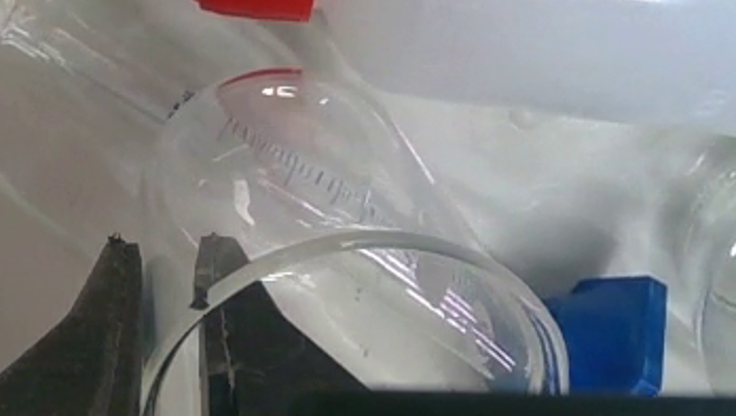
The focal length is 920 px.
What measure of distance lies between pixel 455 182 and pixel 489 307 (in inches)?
2.16

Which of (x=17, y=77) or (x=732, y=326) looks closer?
(x=17, y=77)

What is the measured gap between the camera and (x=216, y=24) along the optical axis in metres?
0.22

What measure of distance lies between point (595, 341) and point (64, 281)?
0.403 ft

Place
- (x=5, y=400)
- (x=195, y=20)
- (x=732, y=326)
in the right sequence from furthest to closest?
1. (x=732, y=326)
2. (x=195, y=20)
3. (x=5, y=400)

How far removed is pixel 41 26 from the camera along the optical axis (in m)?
0.22

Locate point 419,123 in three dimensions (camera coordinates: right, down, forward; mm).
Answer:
(12, -22, 237)

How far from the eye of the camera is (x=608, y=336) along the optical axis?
22.7 cm

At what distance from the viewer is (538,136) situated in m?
0.24

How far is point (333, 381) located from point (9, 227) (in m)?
0.13

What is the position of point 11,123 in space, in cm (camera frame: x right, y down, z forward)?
(-8.8, -2.1, 21.5)

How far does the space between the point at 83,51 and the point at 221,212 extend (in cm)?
7.1

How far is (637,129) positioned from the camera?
0.24 metres

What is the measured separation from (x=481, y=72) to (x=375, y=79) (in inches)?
0.84

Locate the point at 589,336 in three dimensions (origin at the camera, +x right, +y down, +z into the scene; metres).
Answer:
(0.050, 0.030, 0.230)

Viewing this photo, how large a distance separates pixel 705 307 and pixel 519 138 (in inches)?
2.50

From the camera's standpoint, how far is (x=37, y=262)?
0.628ft

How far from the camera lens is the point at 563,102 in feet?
0.65

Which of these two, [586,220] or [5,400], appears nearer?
[5,400]

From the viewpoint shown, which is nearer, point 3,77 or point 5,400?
point 5,400

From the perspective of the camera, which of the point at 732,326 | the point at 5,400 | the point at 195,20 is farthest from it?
the point at 732,326

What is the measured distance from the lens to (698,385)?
26.4cm

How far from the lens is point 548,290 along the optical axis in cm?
25.8
